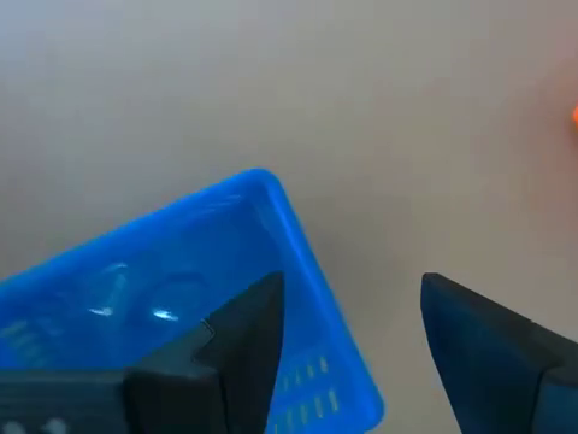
Quick one: depth of pixel (254, 87) (inches)?

7.4in.

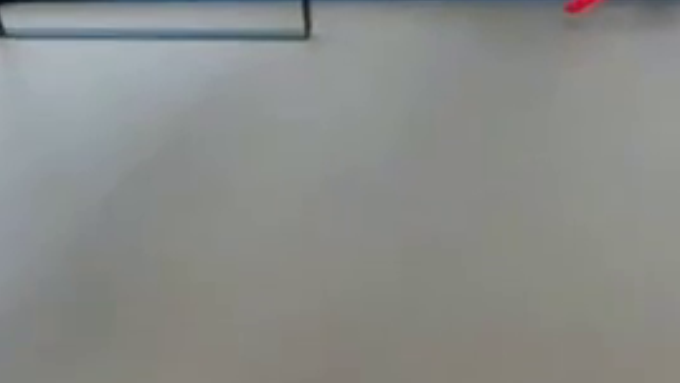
Quick one: depth of pixel (255, 305) (inches)?

11.0in.

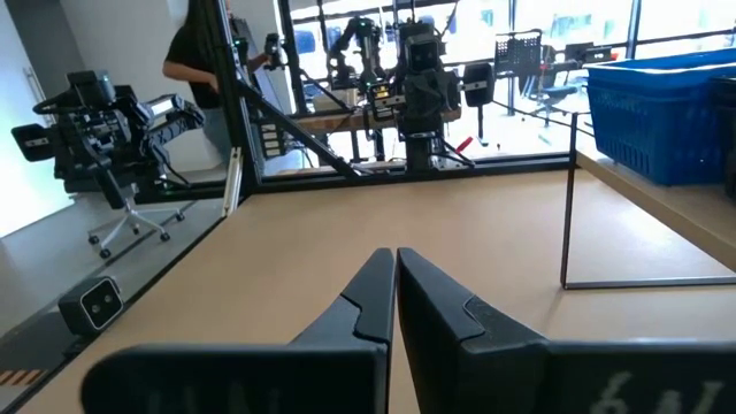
Quick one: depth of pixel (538, 220) (inches)?

20.0in.

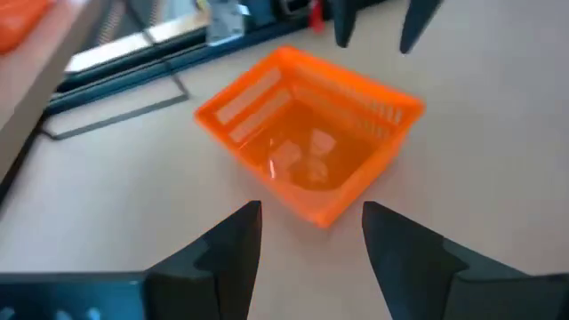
Quick one: depth of pixel (494, 124) (inches)?

9.2in.

